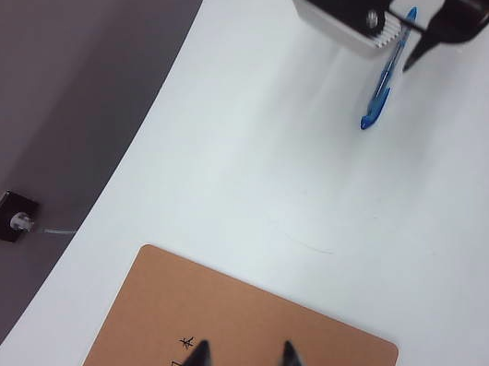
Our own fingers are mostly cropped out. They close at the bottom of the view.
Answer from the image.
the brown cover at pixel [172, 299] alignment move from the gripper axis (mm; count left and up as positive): (98, -197)
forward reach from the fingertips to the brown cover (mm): 225
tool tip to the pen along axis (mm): 351
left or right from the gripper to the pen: right
